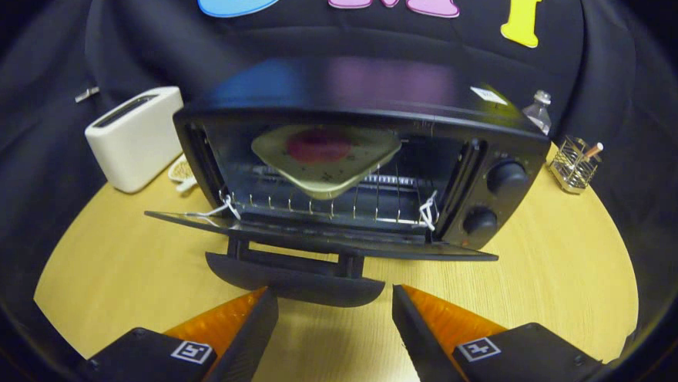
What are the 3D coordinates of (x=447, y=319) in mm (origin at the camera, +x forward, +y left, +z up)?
(97, -52, -70)

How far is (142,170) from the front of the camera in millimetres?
373

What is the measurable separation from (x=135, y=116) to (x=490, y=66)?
916 mm

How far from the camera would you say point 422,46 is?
22.43 inches

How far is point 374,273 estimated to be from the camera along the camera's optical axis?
259 mm

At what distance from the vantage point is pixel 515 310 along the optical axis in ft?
0.66

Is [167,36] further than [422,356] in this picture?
Yes

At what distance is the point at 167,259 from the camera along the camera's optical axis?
0.871ft

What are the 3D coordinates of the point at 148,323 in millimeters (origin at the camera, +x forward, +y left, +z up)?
(188, 221, -178)

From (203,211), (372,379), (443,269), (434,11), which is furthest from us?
(434,11)

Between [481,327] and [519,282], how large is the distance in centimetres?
22.2

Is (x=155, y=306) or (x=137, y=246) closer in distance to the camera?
(x=155, y=306)

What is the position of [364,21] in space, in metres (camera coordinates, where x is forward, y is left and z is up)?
(0.531, -0.071, 0.524)

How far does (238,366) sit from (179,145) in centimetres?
52.9

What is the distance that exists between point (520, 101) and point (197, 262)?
0.99m

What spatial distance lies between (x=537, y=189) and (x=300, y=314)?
1.485ft

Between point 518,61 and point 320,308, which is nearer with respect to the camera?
point 320,308

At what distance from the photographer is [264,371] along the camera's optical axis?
6.68 inches

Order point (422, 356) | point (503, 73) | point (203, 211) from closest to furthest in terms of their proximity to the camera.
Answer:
1. point (422, 356)
2. point (203, 211)
3. point (503, 73)

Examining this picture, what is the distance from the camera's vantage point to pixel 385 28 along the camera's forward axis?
54.3 cm

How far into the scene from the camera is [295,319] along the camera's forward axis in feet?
0.72

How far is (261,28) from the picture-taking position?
541mm

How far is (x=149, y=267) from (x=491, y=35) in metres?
1.00
